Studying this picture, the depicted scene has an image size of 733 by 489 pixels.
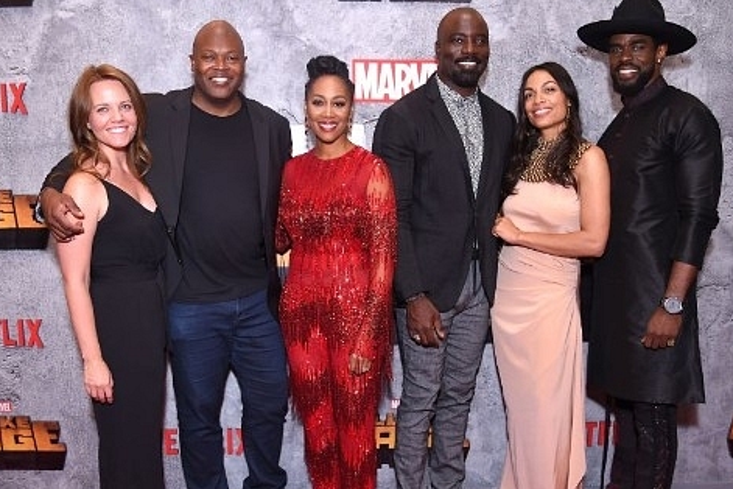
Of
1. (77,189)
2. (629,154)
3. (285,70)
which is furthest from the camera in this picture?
(285,70)

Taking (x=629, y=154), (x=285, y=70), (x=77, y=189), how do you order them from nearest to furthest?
1. (x=77, y=189)
2. (x=629, y=154)
3. (x=285, y=70)

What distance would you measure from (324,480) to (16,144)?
85.5 inches

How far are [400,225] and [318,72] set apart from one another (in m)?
0.66

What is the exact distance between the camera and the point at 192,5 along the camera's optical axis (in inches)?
125

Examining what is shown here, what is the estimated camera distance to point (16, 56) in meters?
3.20

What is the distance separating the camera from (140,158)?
2.51 metres

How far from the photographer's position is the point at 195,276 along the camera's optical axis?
8.93ft

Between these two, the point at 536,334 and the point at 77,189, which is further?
the point at 536,334

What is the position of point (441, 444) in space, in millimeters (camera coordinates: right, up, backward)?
(336, -904, -3041)

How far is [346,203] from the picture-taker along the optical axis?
2456 mm

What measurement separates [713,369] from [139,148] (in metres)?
3.03

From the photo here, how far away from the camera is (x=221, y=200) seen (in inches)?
105

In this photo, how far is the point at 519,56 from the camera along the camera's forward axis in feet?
10.9

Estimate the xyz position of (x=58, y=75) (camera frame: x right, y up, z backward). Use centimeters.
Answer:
(-147, 81, -320)

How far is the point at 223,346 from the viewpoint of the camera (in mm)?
2850

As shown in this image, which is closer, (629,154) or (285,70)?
(629,154)

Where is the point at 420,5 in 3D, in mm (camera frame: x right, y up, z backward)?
(258, 1137, -3254)

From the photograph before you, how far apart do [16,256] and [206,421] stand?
1.35 metres

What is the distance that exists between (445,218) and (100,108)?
52.9 inches

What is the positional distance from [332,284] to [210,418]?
34.6 inches

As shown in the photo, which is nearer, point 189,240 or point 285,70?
point 189,240

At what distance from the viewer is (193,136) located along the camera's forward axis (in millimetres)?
2697
